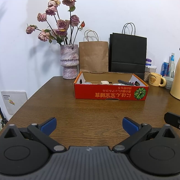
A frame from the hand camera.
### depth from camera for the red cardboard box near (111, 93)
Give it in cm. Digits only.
43.1

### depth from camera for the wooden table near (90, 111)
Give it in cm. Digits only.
37.0

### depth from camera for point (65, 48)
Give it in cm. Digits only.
62.0

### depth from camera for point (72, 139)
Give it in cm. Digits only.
24.5

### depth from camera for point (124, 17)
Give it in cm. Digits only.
62.4

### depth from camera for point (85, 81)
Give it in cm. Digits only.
65.2

